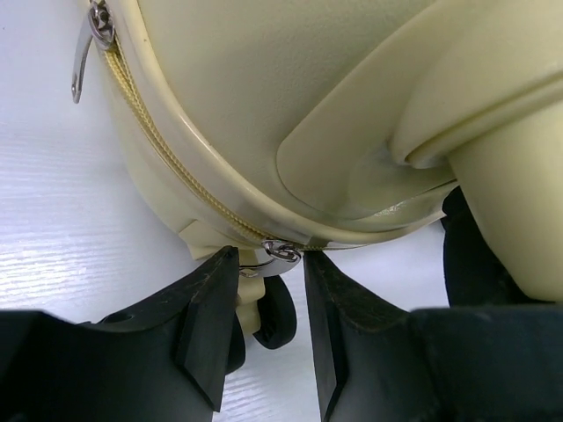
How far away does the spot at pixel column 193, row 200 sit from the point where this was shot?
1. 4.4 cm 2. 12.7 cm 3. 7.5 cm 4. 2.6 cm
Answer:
2
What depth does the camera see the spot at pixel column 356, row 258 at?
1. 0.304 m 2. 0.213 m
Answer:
1
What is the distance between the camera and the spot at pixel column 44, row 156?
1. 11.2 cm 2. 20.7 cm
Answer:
2
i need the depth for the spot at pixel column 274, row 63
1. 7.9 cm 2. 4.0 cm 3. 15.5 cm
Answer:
1
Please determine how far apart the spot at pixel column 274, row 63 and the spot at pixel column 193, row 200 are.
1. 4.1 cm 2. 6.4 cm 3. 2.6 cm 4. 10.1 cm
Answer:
2
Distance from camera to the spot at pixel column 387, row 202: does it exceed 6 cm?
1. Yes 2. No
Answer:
1
